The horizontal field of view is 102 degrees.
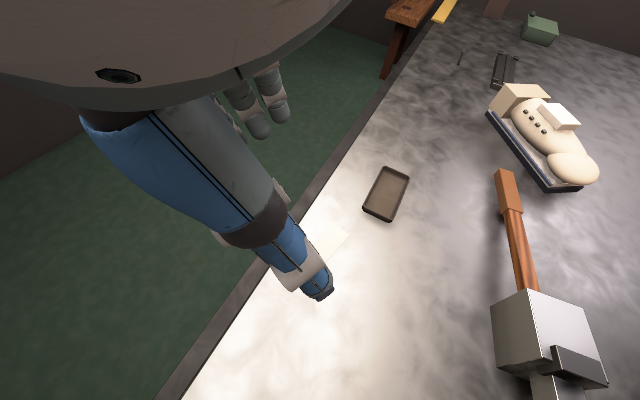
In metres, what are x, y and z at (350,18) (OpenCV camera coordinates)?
(0.322, -1.917, 2.741)

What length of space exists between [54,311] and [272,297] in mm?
1204

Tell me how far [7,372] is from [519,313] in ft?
5.174

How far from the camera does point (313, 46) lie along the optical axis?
257.3cm

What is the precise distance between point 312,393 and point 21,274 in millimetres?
1471

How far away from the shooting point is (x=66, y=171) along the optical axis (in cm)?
142.7

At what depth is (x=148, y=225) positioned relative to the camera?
130.3 centimetres

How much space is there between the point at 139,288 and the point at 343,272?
1.093 meters

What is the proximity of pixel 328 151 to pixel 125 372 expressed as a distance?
1472 millimetres

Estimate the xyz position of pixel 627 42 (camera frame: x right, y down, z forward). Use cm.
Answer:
(234.0, -119.8, 197.4)

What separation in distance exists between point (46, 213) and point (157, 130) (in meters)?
1.759

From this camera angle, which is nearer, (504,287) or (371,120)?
(504,287)

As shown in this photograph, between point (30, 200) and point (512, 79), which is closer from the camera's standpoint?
point (512, 79)

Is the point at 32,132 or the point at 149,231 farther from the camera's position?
the point at 32,132

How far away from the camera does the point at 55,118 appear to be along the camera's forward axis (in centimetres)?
144.7

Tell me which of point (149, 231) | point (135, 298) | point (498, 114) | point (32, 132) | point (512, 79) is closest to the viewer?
point (498, 114)

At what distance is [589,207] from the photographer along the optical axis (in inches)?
25.04

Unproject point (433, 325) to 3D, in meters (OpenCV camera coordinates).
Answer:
(0.190, 0.210, 0.435)

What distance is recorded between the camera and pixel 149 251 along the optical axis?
122.9 centimetres

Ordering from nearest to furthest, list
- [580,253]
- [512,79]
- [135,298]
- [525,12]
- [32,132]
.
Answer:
[580,253]
[512,79]
[135,298]
[32,132]
[525,12]

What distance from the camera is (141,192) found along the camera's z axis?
1.406 meters

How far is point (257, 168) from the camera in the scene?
0.120 meters

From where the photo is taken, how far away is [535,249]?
21.52 inches
